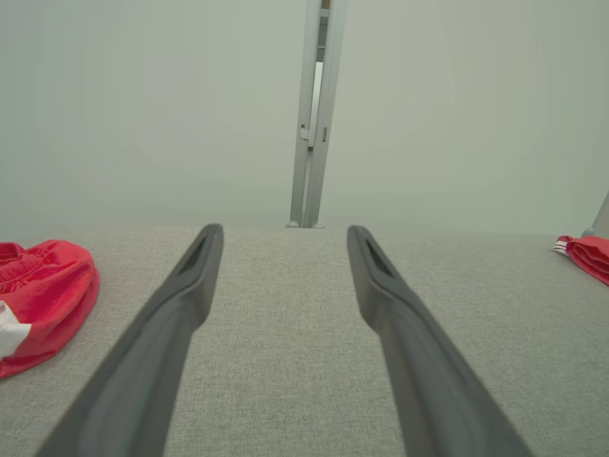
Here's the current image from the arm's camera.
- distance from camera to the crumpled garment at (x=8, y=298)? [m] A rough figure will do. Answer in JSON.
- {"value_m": 0.23}
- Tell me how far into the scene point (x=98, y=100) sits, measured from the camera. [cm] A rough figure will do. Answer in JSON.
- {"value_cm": 65}
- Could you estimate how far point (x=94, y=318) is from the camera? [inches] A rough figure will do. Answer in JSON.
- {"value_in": 11}
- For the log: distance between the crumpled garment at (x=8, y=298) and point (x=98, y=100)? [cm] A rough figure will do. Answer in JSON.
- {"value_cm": 59}
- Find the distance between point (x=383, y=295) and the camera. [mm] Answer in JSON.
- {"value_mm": 83}
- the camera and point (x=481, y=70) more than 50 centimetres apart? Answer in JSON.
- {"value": true}
